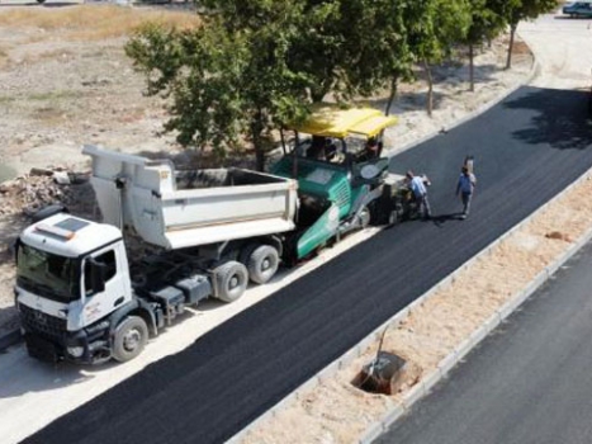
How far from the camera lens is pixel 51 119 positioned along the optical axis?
92.7 feet

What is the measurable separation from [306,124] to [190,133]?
2.89 metres

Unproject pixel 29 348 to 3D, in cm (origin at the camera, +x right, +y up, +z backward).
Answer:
(-479, -227, -1361)

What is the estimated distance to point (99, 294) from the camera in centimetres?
1315

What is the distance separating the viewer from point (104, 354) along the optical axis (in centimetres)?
1353

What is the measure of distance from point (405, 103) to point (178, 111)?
14.7m

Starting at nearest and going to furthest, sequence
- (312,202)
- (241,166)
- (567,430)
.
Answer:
1. (567,430)
2. (312,202)
3. (241,166)

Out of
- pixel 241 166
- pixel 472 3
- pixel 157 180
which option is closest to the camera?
pixel 157 180

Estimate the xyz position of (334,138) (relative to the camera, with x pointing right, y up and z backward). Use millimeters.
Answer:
(977, 2136, -19577)

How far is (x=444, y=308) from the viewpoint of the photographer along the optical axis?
1545 cm

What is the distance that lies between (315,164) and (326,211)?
5.42 feet

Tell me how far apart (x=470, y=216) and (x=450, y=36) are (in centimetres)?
953

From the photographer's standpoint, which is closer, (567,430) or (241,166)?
(567,430)

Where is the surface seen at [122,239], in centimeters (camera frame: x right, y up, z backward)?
(-311, -31, -1356)

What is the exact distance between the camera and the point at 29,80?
113 ft

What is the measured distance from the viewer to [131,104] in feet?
99.4

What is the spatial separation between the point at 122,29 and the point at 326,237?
32.9 m

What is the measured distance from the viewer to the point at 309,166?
18.8 m

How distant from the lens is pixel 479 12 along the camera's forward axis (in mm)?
29551

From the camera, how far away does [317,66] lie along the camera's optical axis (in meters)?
20.7

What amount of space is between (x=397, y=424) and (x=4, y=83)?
28168mm

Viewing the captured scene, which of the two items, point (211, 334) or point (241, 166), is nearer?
point (211, 334)

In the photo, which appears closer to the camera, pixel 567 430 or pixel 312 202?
pixel 567 430
